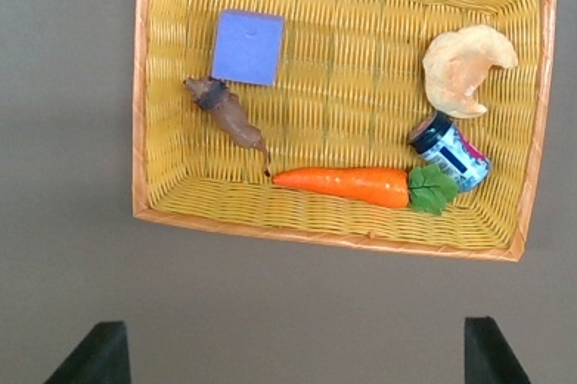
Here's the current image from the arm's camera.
The pale croissant toy stays where it is. Does the cube at (247, 56) need to be moved left or right to reach it?
=> right
Toward the carrot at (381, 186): must the cube at (247, 56) shift left or right in the frame?
=> right
Does the cube at (247, 56) stay within the width that fits between gripper fingers opened to 8.1 centimeters? Answer yes or no.
=> yes
Relative to where the pale croissant toy is in the frame, is the carrot up or down?
=> down
To put the cube at (247, 56) where the yellow tray at (360, 9) is, should it go right or left in the photo?
=> right
